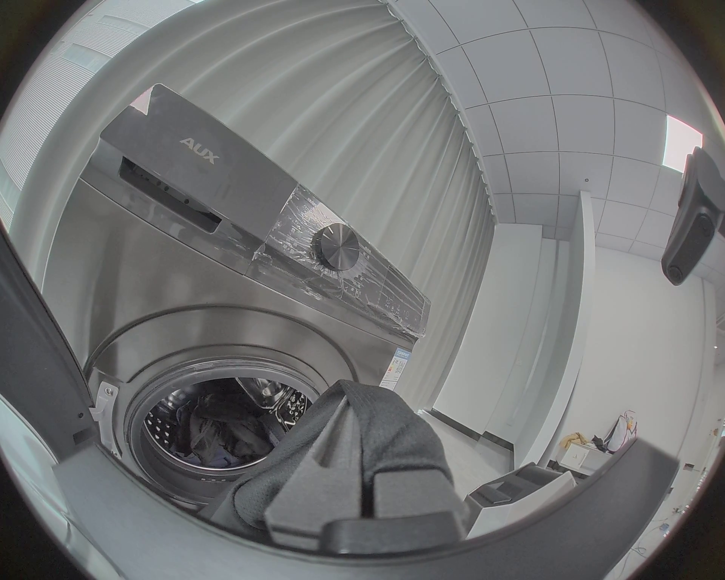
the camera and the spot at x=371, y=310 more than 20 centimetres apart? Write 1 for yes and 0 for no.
1
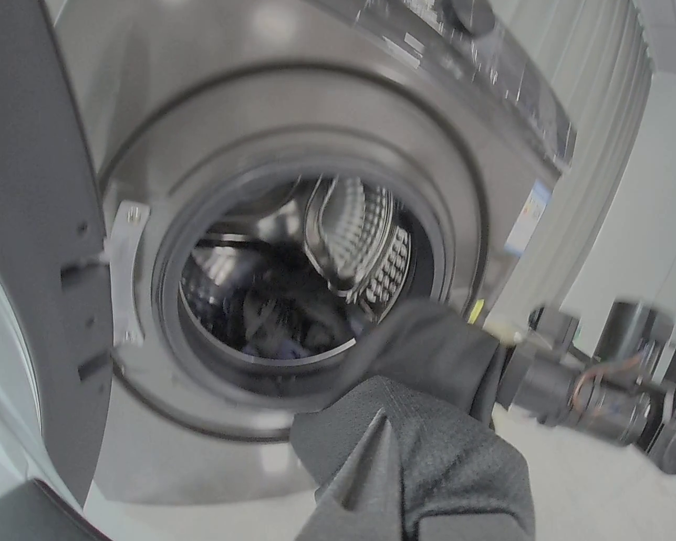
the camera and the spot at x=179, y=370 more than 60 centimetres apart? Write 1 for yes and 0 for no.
0
